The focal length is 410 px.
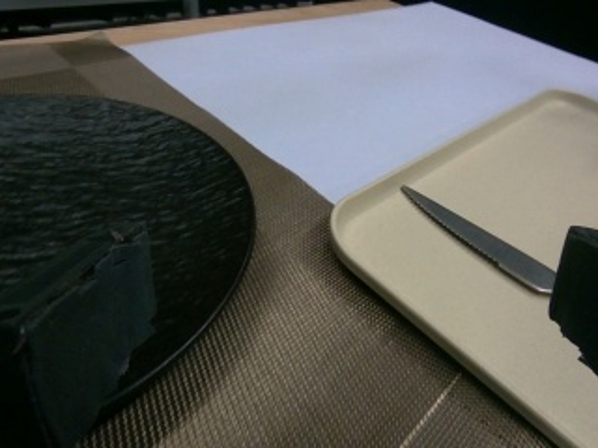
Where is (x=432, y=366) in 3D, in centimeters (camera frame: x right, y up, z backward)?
(5.6, -6.0, -16.8)

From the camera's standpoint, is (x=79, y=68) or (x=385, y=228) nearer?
(x=385, y=228)

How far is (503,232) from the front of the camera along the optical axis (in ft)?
0.79

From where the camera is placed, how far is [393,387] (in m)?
0.16

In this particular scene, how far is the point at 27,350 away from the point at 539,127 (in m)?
0.41

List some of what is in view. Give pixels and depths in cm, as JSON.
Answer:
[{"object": "mat", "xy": [292, 355], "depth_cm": 16.6}, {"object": "plate", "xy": [58, 204], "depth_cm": 20.2}, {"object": "tray", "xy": [441, 308], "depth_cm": 18.9}, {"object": "knife", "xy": [479, 245], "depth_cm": 22.4}]

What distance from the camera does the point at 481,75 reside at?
0.45m

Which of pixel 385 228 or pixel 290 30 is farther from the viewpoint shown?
pixel 290 30

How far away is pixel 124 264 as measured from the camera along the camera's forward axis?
7.5 centimetres

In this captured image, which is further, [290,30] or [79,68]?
[290,30]

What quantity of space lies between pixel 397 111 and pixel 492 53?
0.866ft

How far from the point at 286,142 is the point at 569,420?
0.22 metres

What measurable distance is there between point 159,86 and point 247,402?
0.26 meters

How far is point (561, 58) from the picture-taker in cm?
53.8

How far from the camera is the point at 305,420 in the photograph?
14.7 cm

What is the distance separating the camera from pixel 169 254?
0.18 metres

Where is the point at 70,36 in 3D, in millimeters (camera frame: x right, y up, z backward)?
(-206, 169, -370)

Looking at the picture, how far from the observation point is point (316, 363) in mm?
165
